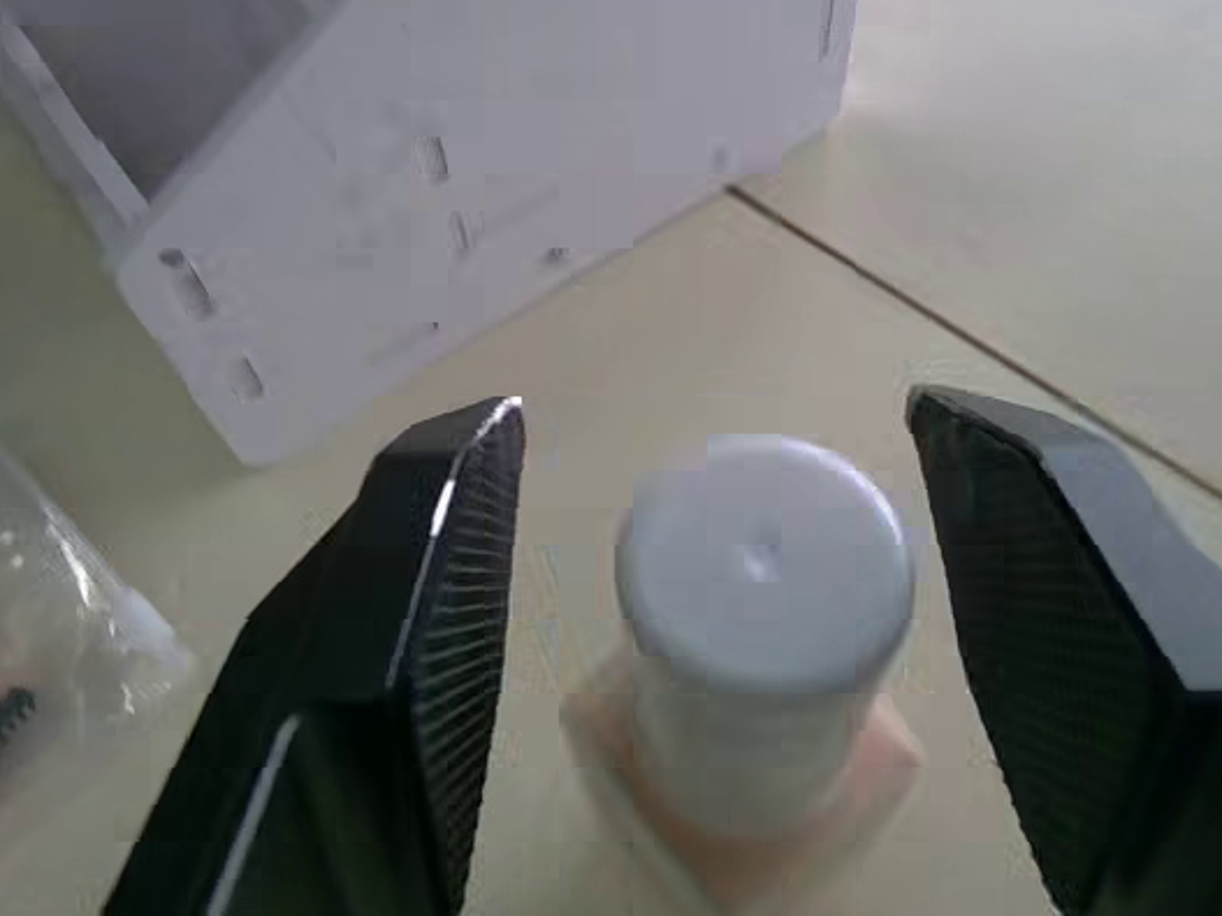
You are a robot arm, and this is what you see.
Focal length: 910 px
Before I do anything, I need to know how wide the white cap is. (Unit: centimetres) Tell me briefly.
Somewhere near 2.8cm.
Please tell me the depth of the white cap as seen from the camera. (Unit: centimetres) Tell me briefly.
Depth: 8.8cm.
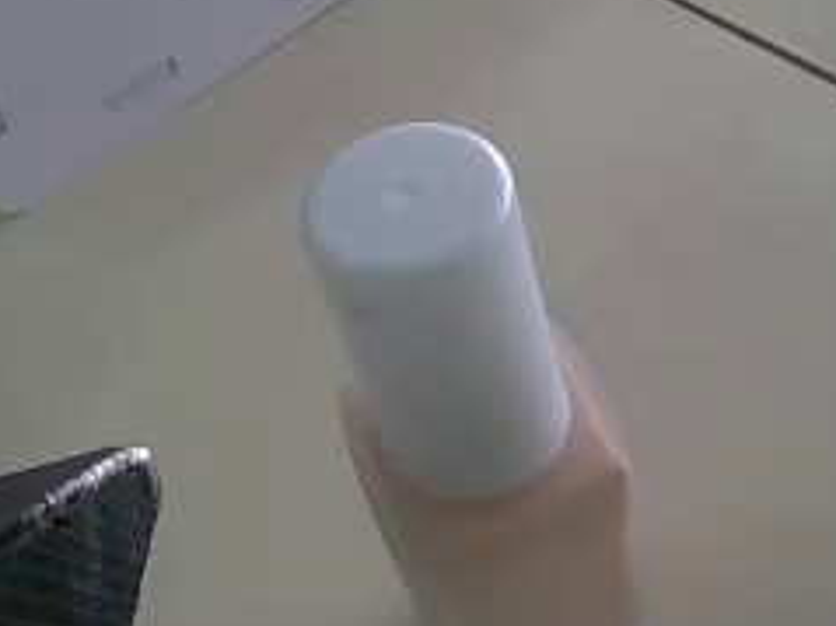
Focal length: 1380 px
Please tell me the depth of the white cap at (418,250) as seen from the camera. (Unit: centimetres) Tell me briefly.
Depth: 14.5cm.
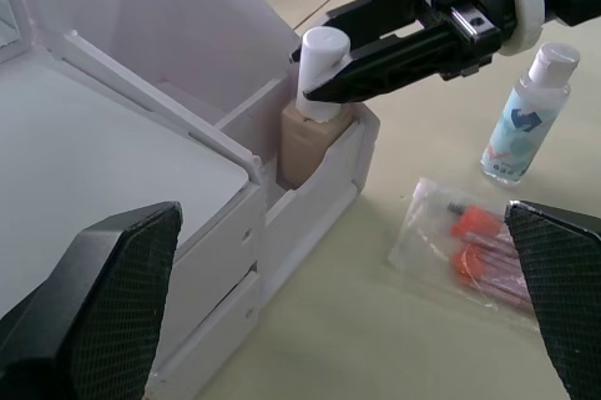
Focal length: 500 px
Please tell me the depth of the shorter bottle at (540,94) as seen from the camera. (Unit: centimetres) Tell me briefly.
Depth: 29.6cm.
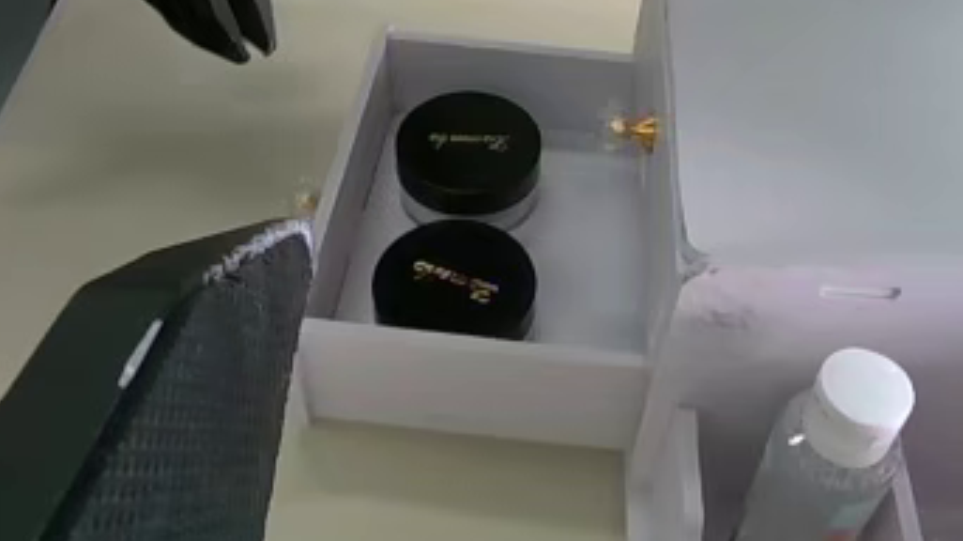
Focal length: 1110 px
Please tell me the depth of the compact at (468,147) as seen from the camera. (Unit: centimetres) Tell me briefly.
Depth: 39.5cm.
